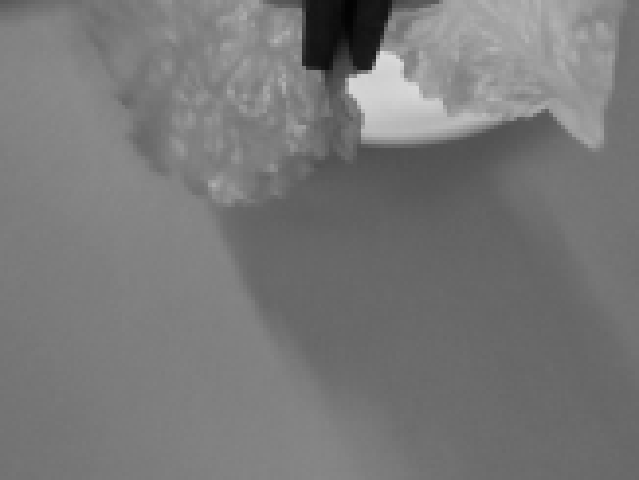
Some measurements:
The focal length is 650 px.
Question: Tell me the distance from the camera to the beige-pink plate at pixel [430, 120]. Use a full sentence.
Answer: In camera coordinates, the beige-pink plate at pixel [430, 120] has a depth of 11.0 in.

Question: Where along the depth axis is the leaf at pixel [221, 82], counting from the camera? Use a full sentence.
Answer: Along the camera's viewing axis, the leaf at pixel [221, 82] is 6.6 in out.

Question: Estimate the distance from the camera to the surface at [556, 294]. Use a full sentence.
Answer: Along the camera's viewing axis, the surface at [556, 294] is 11.6 in out.

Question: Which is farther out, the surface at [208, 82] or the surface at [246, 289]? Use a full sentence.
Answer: Of the surface at [208, 82] and the surface at [246, 289], the more distant from the viewpoint is the surface at [246, 289].

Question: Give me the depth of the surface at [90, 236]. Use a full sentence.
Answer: The z-distance from the camera to the surface at [90, 236] is 11.3 in.

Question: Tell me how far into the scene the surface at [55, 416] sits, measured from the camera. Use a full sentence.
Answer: Judging by eye, the surface at [55, 416] is 10.9 in from the camera.

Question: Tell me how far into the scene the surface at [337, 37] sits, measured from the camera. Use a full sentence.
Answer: Along the camera's viewing axis, the surface at [337, 37] is 5.9 in out.

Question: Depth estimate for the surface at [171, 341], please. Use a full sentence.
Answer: The estimated depth of the surface at [171, 341] from the camera is 11.1 in.

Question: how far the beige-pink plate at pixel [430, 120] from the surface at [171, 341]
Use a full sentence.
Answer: A straight line from the beige-pink plate at pixel [430, 120] to the surface at [171, 341] would be 5.8 in long.

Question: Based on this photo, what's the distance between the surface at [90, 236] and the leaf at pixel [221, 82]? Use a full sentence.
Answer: As the crow flies, the surface at [90, 236] to the leaf at pixel [221, 82] is 5.8 in.

